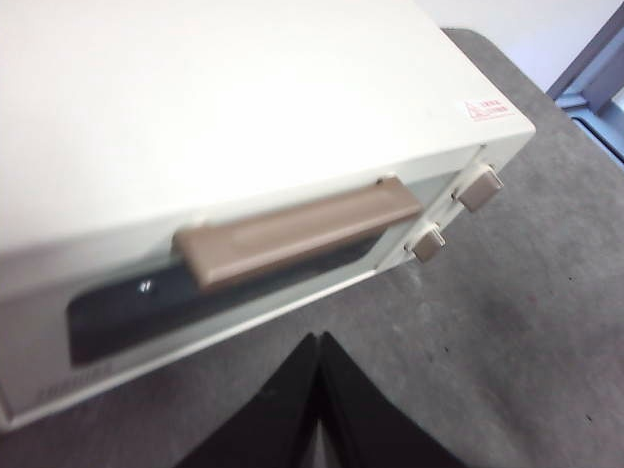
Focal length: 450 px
Find the distance between the handle located at column 296, row 233 and the camera. Reply in plain English.

That's 21.0 centimeters.

